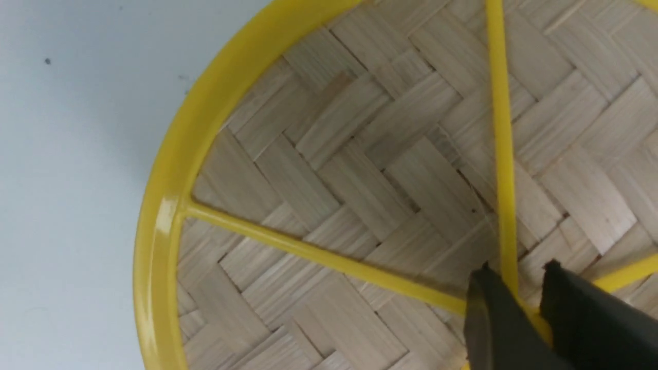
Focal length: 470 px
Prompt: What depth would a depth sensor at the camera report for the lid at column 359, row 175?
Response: 5 inches.

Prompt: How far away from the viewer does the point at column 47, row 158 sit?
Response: 13 inches.

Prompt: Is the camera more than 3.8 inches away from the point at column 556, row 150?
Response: Yes.

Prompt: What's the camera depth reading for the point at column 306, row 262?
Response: 5 inches.

